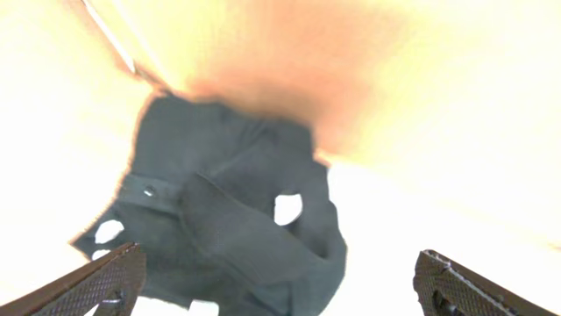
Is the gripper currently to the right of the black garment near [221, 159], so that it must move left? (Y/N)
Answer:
Y
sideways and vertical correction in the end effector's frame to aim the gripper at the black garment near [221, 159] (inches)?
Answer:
Left: 2.6 in / down: 2.8 in
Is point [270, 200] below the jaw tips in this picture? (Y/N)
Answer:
N
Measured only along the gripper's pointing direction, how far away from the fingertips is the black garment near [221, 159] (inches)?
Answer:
Approx. 8.6 in
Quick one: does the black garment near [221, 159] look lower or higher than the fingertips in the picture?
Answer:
Higher
